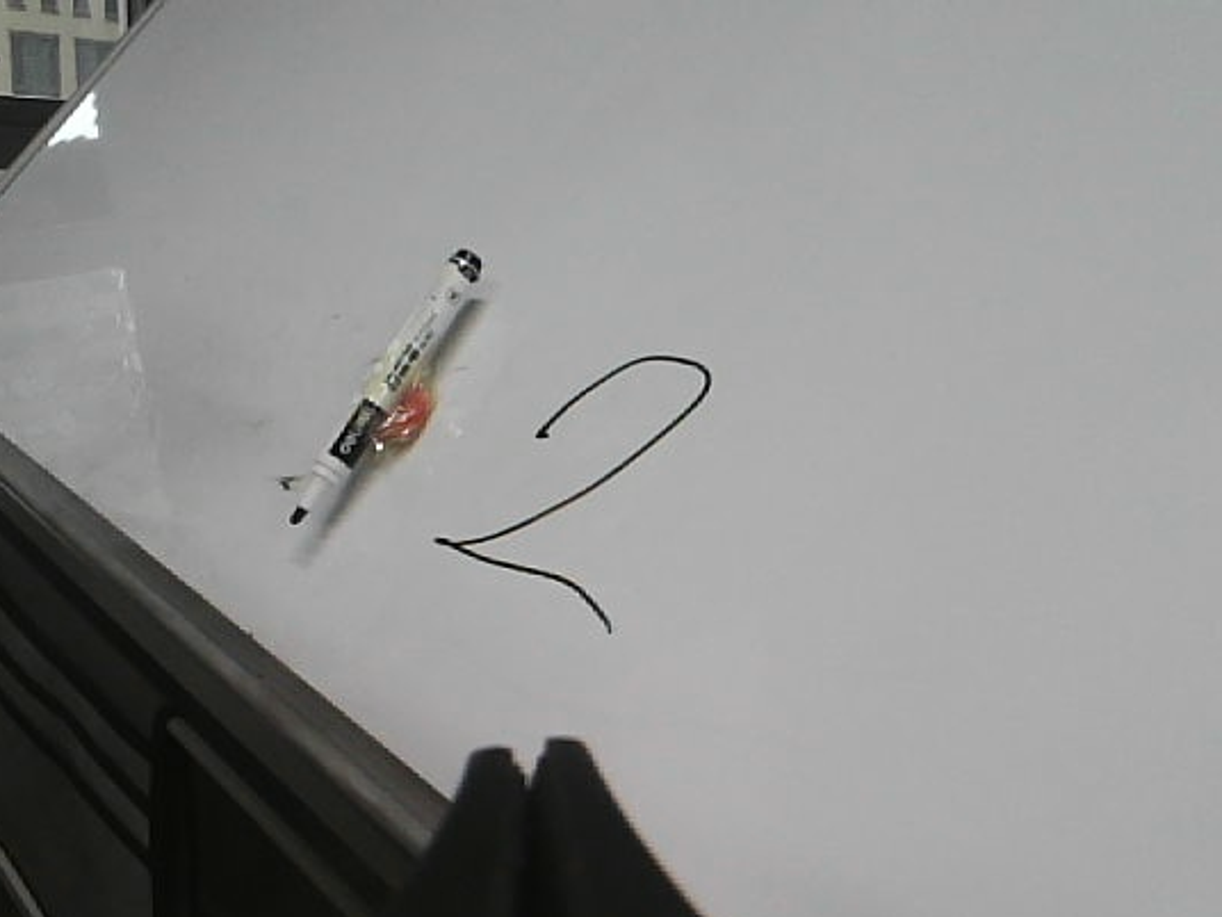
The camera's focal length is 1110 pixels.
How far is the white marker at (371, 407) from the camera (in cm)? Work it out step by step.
Physical size ~ 13.8 cm
Endpoints: (294, 524), (472, 254)
Size in the image = sqrt((472 - 294)**2 + (524 - 254)**2) = 323 px
Distance from the camera = focal length * physical size / size in the image = 1110 * 13.8 / 323 = 47.4 cm
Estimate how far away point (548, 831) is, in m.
0.093
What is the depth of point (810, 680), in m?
0.327
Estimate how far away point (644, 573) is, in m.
0.378
